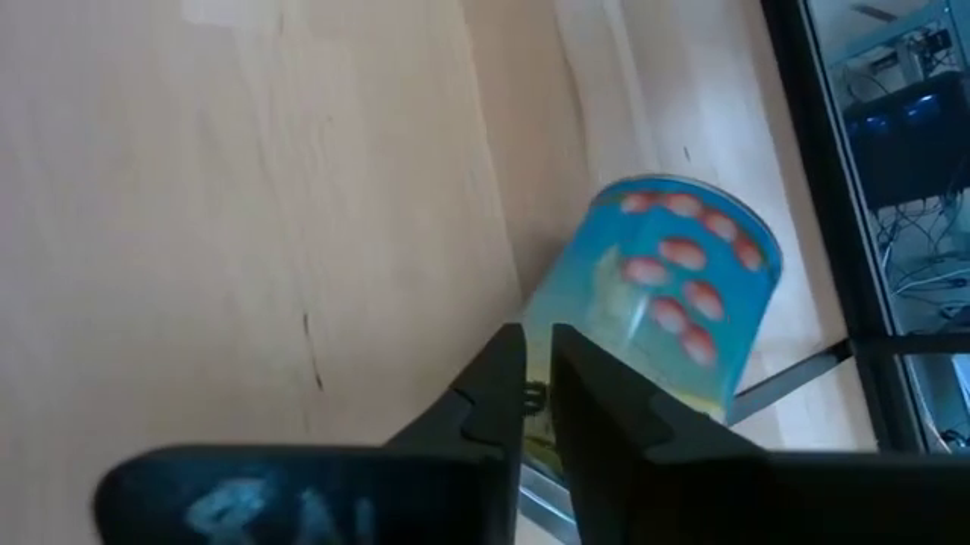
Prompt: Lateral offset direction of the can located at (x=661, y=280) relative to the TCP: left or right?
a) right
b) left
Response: a

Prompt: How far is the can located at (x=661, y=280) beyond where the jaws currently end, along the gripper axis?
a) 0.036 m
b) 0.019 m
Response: b

